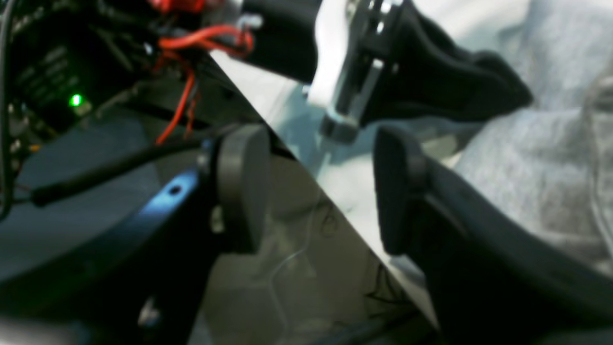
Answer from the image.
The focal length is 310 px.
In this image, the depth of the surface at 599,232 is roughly 6 inches.
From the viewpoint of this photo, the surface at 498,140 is 7 inches away.
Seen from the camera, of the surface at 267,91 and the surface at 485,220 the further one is the surface at 267,91.
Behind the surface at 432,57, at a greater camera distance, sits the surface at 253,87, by 7 inches.
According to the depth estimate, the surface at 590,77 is 6 inches from the camera.
